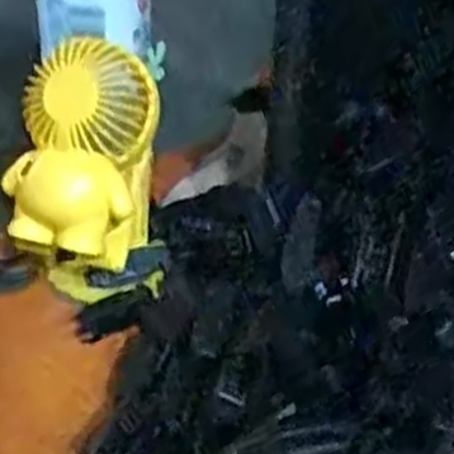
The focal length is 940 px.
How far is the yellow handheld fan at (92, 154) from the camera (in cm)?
50.4
